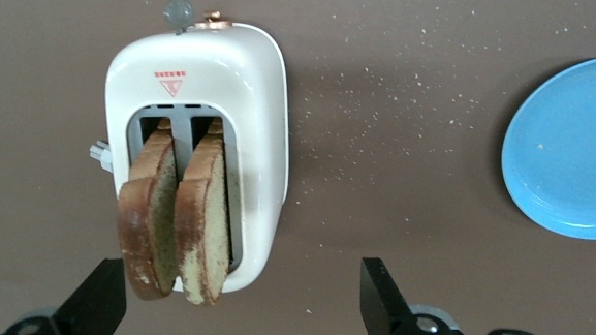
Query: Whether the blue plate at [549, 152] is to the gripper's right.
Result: yes
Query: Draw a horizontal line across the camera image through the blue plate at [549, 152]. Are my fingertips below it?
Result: yes
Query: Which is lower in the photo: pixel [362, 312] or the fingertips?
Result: pixel [362, 312]
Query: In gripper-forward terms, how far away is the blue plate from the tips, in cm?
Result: ~26.5 centimeters
